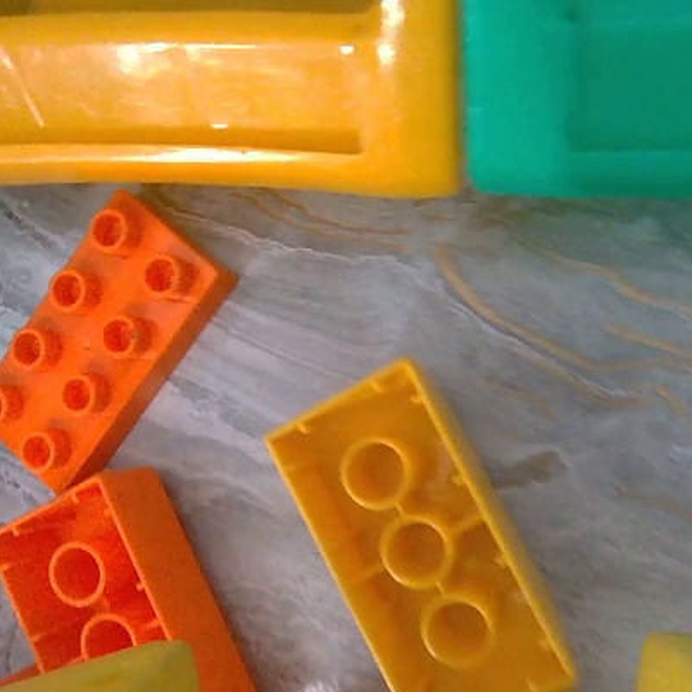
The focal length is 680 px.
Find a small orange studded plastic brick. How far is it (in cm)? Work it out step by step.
Location: (137, 294)
Opposite edges: (17, 455), (175, 235)
Span in the image = √((175 − 17)² + (455 − 235)²) = 271 px
Physical span ≈ 6.0 cm
Depth = focal length × physical span / span in the image = 680 × 6.0 / 271 = 15.1 cm
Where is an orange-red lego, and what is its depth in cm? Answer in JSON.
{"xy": [99, 568], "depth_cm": 14.1}
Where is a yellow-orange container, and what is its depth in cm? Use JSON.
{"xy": [263, 94], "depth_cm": 10.7}
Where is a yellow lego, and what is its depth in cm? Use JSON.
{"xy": [439, 582], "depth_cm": 12.1}
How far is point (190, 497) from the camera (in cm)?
15.5
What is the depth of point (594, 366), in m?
0.14
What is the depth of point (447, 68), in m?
0.10
